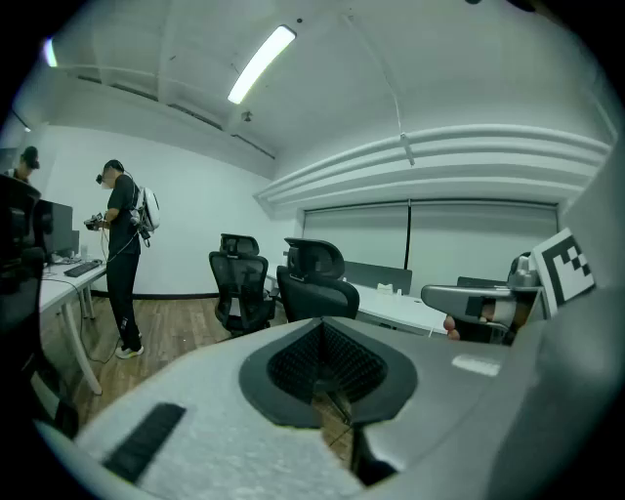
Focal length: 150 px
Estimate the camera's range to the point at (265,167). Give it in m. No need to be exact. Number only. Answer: 2.74
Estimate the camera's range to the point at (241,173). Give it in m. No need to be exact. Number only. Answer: 2.39
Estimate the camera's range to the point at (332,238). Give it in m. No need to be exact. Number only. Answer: 2.13
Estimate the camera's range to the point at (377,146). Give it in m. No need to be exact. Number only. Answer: 1.03
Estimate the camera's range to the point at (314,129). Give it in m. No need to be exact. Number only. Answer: 2.11
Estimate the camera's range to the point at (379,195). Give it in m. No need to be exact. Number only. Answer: 1.55
